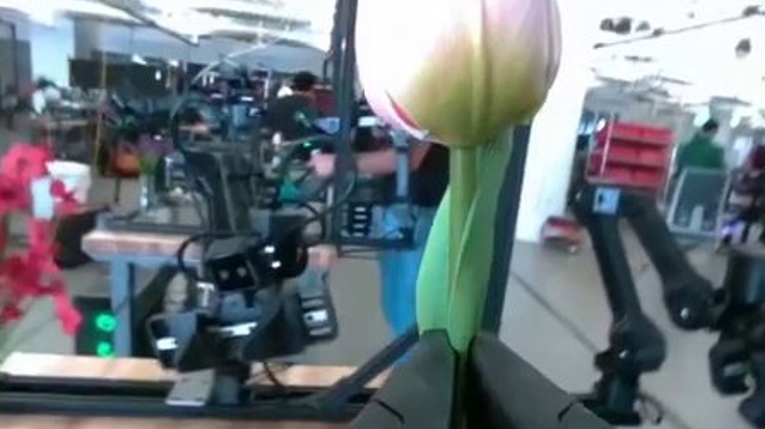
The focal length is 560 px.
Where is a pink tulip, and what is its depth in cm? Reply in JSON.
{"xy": [457, 14], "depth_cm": 8.9}
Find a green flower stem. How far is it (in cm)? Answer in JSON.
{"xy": [452, 284], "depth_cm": 10.0}
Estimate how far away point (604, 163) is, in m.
4.71
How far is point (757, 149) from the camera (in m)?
4.35
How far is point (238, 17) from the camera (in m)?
4.20
